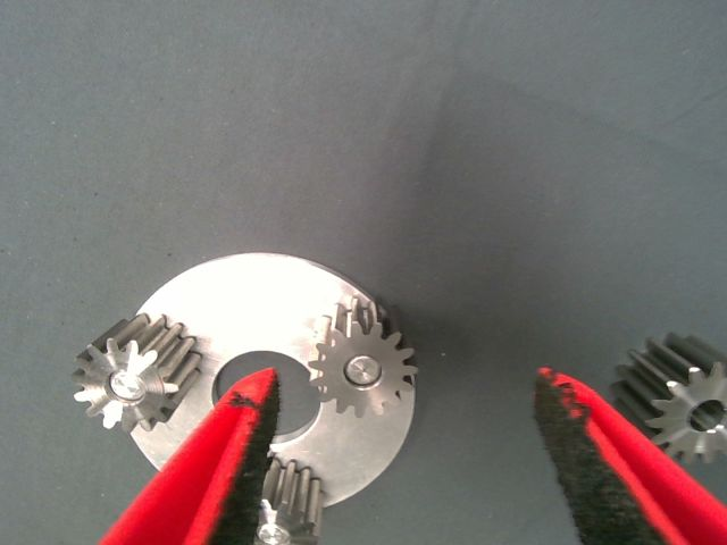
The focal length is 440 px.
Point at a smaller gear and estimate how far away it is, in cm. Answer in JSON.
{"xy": [362, 368], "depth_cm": 17.4}
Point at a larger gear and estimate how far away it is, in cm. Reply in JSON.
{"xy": [682, 399], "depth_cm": 17.6}
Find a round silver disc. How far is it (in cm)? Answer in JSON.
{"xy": [273, 284], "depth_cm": 19.4}
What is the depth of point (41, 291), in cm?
20.0
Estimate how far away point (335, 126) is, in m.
0.185
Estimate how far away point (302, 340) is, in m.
0.201
